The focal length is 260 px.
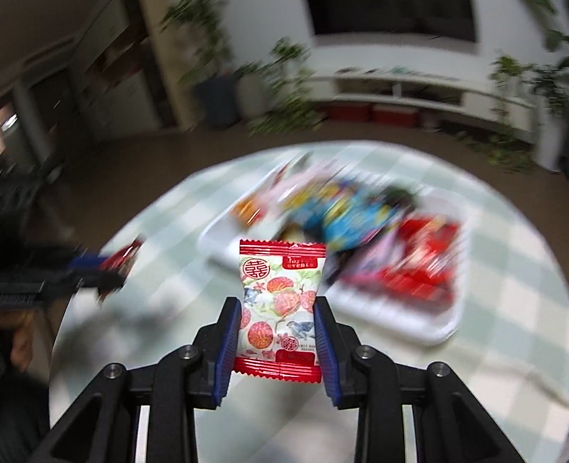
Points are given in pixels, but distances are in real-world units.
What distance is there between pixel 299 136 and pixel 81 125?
15.104 ft

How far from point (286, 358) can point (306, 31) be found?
2289 millimetres

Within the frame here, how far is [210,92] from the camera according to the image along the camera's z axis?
210.1 centimetres

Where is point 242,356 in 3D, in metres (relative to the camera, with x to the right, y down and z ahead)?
(-0.018, 0.056, 0.105)

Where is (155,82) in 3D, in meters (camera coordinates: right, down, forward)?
(-1.525, -1.807, 2.415)

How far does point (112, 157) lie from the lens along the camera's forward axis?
2.909 m

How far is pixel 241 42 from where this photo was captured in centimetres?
192.4

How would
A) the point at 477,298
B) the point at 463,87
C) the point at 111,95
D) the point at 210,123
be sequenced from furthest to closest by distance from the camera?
the point at 111,95 → the point at 210,123 → the point at 463,87 → the point at 477,298

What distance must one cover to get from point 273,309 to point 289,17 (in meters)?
2.342

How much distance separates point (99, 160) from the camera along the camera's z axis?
3044 mm

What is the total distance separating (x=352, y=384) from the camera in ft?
0.215

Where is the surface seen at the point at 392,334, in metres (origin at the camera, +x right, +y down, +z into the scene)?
(0.092, 0.086, 0.191)

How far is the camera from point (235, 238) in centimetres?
31.4

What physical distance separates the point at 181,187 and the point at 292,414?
1.442 ft

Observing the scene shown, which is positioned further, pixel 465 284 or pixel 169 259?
pixel 169 259

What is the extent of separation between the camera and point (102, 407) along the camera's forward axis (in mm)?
44

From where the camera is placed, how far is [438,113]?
4.919 ft

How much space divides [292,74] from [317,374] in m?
2.211

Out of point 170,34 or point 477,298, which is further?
point 170,34

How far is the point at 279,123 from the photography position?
2040 mm

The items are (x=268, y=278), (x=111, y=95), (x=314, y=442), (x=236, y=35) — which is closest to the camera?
(x=268, y=278)

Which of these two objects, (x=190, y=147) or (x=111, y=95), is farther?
(x=111, y=95)

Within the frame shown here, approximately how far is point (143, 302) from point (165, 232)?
13.3cm
